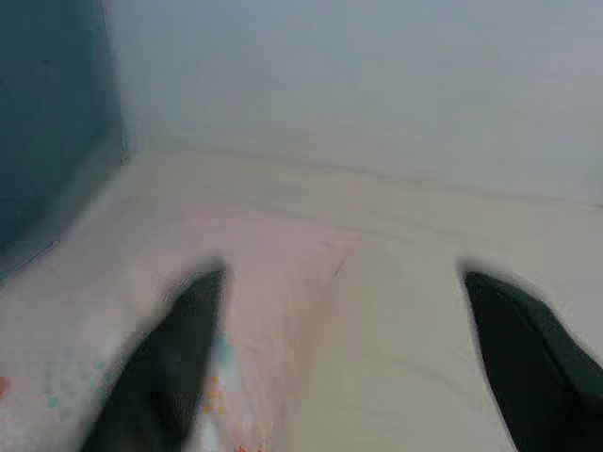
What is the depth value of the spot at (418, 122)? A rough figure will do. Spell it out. nine hundred two millimetres
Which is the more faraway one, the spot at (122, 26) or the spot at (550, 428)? the spot at (122, 26)
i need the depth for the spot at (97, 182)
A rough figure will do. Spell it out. seven hundred ninety-five millimetres
